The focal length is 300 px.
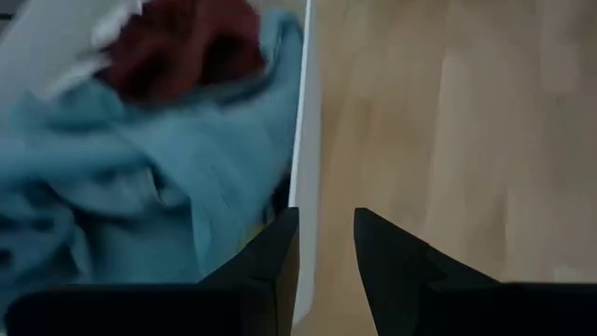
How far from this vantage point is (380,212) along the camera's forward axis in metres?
0.371

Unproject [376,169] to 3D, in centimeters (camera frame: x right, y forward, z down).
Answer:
(9.9, 39.7, -0.3)

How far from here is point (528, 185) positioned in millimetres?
354

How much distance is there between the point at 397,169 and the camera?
391 millimetres

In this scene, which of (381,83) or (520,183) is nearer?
(520,183)

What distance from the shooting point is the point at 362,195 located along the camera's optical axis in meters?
0.384

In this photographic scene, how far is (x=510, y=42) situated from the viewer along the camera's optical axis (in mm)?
450

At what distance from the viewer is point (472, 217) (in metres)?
0.349

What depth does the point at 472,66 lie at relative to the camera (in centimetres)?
44.2

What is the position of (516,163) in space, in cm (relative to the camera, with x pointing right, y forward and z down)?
(26.5, 36.7, -1.0)

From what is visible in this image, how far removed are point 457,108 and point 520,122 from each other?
78mm

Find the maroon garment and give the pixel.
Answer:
(177, 47)

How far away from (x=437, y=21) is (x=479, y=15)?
6.4 cm

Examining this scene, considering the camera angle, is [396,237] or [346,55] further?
[346,55]

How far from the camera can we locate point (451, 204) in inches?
14.16

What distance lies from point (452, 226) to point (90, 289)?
1.232 feet

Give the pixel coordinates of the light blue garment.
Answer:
(140, 187)

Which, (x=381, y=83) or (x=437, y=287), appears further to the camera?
(x=381, y=83)

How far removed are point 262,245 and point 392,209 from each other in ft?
1.043
